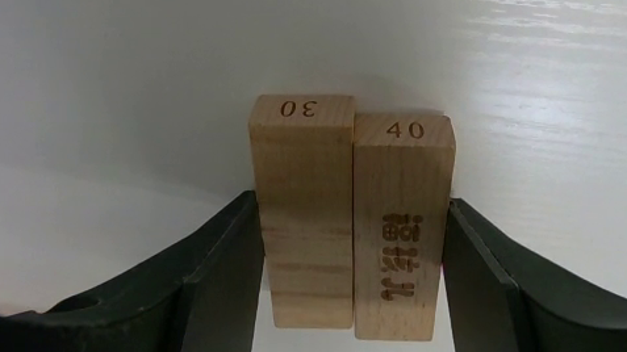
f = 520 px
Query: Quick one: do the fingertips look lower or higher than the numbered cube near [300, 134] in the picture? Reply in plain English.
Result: The fingertips are lower in the picture.
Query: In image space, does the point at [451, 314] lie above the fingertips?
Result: no
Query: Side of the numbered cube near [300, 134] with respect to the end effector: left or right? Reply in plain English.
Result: left
